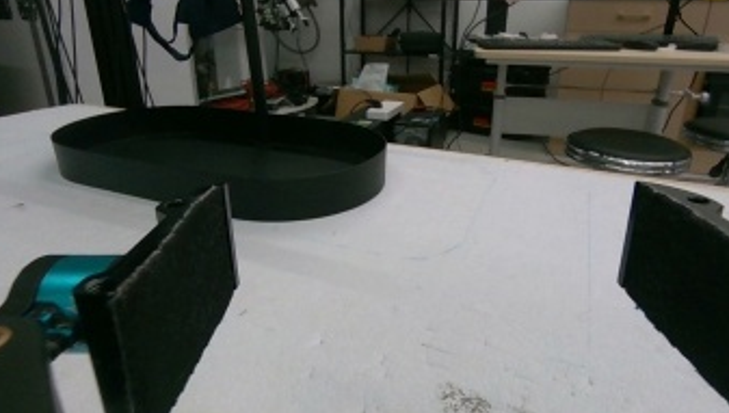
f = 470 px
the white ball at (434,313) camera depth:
No white ball in this image.
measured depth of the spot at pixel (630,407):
6.6 inches.
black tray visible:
Yes.
